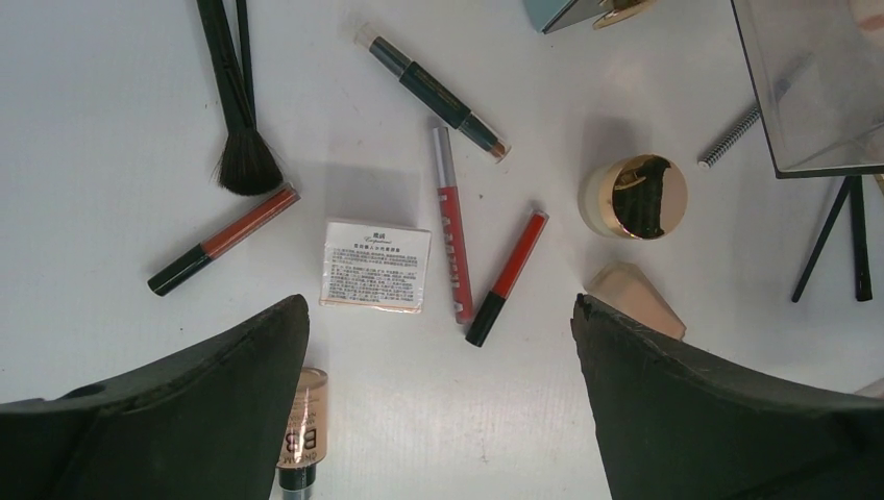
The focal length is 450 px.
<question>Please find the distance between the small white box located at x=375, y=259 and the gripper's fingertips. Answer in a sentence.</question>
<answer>The distance separating the small white box from the fingertips is 10.5 centimeters.</answer>
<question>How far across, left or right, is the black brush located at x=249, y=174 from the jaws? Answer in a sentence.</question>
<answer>The sideways correction needed to align the end effector with the black brush located at x=249, y=174 is 11.5 centimeters left.</answer>
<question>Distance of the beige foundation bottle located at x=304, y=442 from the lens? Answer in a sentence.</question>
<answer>The z-distance from the camera to the beige foundation bottle located at x=304, y=442 is 26.9 centimeters.</answer>
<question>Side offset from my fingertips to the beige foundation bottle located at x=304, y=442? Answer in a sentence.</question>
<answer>The left/right gap between the gripper fingers and the beige foundation bottle located at x=304, y=442 measures 8.3 centimeters left.</answer>
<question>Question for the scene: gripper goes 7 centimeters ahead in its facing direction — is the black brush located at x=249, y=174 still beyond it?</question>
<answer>Yep.</answer>
